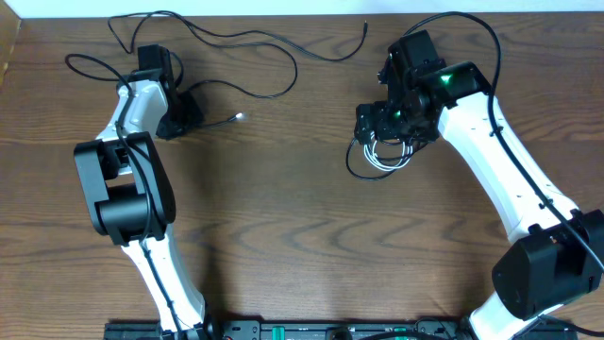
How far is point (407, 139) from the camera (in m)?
0.718
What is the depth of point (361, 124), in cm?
71.9
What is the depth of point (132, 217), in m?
0.547
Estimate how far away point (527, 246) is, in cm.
41.9
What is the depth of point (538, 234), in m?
0.424
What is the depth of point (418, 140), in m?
0.731
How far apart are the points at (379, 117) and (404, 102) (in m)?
0.052
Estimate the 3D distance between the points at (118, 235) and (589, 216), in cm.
54.2
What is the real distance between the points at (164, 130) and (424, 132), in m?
0.514
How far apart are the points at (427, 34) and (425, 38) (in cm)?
0.6
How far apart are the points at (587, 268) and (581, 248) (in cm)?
2.6
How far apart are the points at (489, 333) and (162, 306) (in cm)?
48.6
